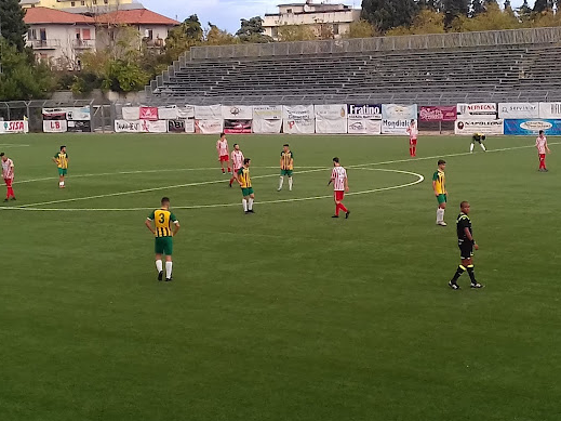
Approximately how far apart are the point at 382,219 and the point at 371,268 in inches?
266

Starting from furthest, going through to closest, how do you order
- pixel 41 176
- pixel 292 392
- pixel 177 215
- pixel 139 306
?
pixel 41 176 → pixel 177 215 → pixel 139 306 → pixel 292 392

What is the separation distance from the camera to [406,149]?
165ft

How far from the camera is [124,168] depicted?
43153 mm

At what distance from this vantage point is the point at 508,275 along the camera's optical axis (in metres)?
17.3

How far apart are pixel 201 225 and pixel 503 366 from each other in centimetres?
1402

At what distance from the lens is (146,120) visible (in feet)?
256

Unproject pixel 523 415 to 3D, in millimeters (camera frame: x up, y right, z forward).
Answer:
(-2294, 2729, 10132)

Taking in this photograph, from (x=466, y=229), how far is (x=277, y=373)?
547 centimetres

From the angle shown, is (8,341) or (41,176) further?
(41,176)

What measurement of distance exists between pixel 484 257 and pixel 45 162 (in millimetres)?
33817

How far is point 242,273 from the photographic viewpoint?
1836 centimetres

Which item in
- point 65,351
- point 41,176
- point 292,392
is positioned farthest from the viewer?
point 41,176

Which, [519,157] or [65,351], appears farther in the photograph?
[519,157]

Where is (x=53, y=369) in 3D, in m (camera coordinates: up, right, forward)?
(-2.14, -3.05, 12.43)

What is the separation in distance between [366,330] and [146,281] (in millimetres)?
5640

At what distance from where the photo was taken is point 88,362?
12724 mm

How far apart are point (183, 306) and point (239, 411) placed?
5.35 meters

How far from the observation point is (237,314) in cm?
1508

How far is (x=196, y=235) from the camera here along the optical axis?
23.2 meters

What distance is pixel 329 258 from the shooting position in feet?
64.3

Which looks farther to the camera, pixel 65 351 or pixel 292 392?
pixel 65 351

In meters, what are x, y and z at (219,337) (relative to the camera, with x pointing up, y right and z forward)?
(-1.89, -0.90, 13.73)
